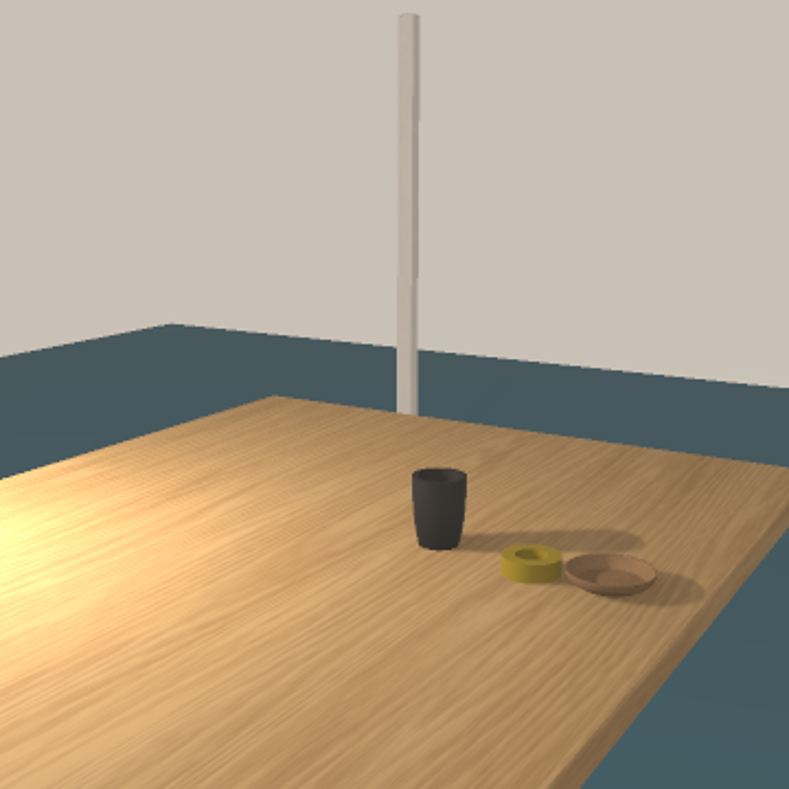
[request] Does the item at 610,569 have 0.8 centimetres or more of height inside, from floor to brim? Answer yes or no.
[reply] Yes.
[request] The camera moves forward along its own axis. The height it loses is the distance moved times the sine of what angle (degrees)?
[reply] 12 deg.
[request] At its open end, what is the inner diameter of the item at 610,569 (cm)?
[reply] 8.3 centimetres.
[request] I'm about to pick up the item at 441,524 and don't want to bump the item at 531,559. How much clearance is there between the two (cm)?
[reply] 6.4 centimetres.
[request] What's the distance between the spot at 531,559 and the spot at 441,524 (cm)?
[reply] 9.9 centimetres.
